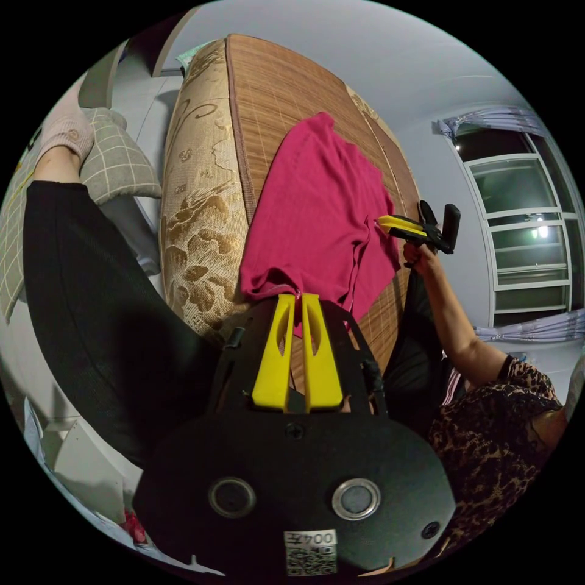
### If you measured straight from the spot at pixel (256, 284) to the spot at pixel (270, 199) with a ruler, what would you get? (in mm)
184 mm

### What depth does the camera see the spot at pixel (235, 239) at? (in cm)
29.9 cm

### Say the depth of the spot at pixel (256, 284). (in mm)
297 mm

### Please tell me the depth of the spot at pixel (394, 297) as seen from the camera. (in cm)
76.4 cm

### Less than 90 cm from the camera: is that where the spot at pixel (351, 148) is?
yes

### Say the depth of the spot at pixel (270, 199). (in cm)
32.3 cm

